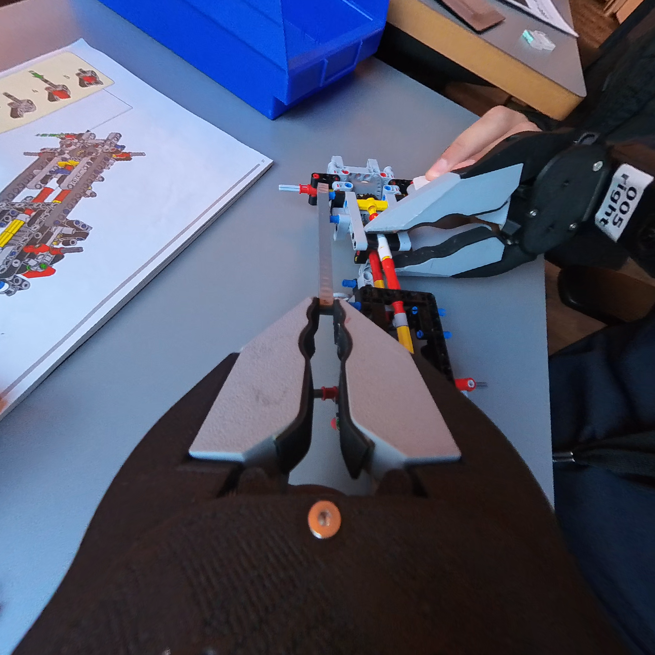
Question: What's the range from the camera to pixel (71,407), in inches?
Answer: about 5.7 in

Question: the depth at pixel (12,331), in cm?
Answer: about 14.9 cm

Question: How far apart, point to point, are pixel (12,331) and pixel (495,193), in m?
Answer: about 0.297 m

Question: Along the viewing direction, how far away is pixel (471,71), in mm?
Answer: about 389 mm

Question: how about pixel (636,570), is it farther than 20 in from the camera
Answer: no

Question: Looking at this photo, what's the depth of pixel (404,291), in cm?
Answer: about 17.3 cm

